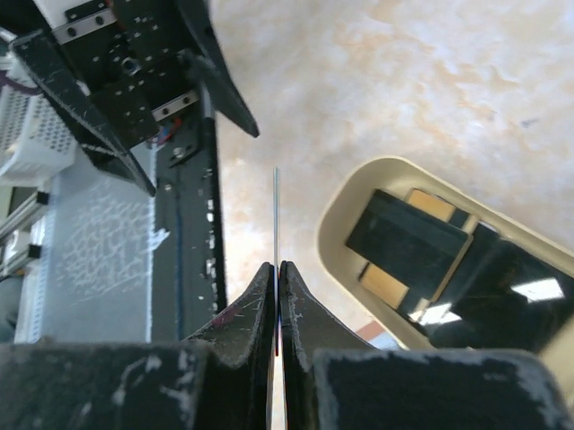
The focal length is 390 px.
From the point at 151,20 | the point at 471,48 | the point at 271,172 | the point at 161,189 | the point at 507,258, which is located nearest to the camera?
the point at 507,258

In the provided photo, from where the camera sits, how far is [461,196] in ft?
0.85

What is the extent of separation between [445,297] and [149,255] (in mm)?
390

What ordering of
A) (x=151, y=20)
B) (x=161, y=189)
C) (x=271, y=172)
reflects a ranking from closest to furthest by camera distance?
1. (x=151, y=20)
2. (x=271, y=172)
3. (x=161, y=189)

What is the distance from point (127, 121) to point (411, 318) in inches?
10.22

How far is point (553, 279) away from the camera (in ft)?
0.74

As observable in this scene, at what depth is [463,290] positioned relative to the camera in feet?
0.84

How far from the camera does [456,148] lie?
294 millimetres

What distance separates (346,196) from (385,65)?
0.14 m

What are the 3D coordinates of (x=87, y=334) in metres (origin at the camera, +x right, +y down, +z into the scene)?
(-0.297, 0.178, 0.576)

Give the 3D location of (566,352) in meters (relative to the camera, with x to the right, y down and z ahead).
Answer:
(0.159, 0.078, 0.216)

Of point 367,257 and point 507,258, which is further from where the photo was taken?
point 367,257

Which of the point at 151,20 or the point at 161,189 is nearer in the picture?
the point at 151,20

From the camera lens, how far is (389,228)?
300 mm

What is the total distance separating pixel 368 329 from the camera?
11.77 inches

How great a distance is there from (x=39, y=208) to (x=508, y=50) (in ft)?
2.91

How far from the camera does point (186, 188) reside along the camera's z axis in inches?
20.00

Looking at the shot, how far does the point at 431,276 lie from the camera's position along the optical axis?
271mm

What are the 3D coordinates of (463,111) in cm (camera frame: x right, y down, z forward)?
(13.7, -8.0, 29.8)

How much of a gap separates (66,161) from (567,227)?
82.9 cm

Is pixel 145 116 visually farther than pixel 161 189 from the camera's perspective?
No

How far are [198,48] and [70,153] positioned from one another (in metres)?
0.62

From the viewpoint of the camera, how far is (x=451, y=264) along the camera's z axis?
0.27 meters
